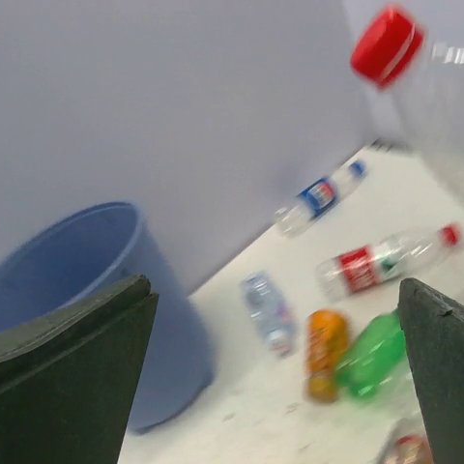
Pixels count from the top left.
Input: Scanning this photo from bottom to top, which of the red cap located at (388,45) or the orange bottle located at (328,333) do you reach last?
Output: the red cap
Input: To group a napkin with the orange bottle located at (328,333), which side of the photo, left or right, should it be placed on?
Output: right
